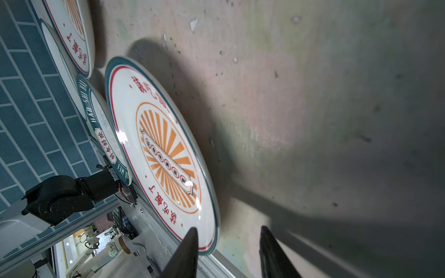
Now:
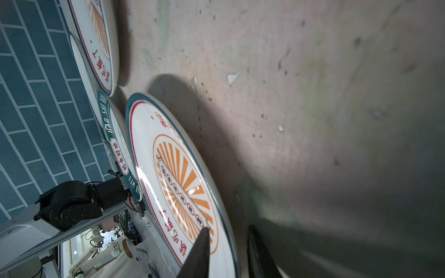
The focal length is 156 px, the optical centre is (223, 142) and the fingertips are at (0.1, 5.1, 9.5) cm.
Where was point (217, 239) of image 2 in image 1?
[200, 193]
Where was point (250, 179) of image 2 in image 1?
[219, 120]
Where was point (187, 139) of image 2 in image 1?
[165, 93]
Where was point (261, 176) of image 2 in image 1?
[227, 112]
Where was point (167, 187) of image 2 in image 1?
[153, 160]
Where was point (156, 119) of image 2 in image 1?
[134, 87]
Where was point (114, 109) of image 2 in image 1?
[95, 92]
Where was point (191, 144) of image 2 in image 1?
[168, 97]
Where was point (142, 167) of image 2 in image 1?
[128, 146]
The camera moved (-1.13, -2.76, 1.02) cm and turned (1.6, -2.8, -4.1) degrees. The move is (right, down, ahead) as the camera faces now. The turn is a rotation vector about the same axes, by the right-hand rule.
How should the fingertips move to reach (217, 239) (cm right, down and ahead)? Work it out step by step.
Match in image 1: (200, 193)
Lens distortion: small
With the camera's turn undone = (200, 193) rotated by (-1.6, 2.8, 4.1) degrees = (204, 196)
Shift in y = 196 - 239 = -43 px
Pixels from centre = 196 - 142 = 54 px
Depth = (focal length × move down - pixels from centre × move ahead) / shift = (156 × (-2.76) - 54 × 1.02) / (-43) = (-430.56 - 55.08) / (-43) = -485.64 / (-43) = 11.3 cm
Right of the camera ≈ -0.4 cm
Down from the camera ≈ 6.5 cm
From the fingertips = (right, down, depth) - fingertips = (-0.4, 6.5, 11.3) - (0.1, 5.1, 9.5) = (-0.5, 1.4, 1.8) cm
If I closed now, would that point be between the fingertips? no
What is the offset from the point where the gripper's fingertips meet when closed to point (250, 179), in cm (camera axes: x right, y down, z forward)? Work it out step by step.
Match in image 1: (219, 120)
Lens distortion: small
With the camera's turn undone = (219, 120) rotated by (-1.6, 2.8, 4.1) degrees = (228, 124)
Shift in y = 124 - 179 = -55 px
Pixels from centre = 124 - 142 = -18 px
Depth = (focal length × move down - pixels from centre × move ahead) / shift = (156 × (-2.76) - (-18) × 1.02) / (-55) = (-430.56 - (-18.36)) / (-55) = -412.2 / (-55) = 7.5 cm
Right of the camera = (x - centre x) × depth / focal length = (250 - 223) × 7.5 / 156 = 1.3 cm
Down from the camera = (y - centre y) × depth / focal length = (179 - 142) × 7.5 / 156 = 1.8 cm
From the fingertips = (right, down, depth) - fingertips = (1.3, 1.8, 7.5) - (0.1, 5.1, 9.5) = (1.2, -3.3, -2.0) cm
If I closed now, would that point be between the fingertips? no
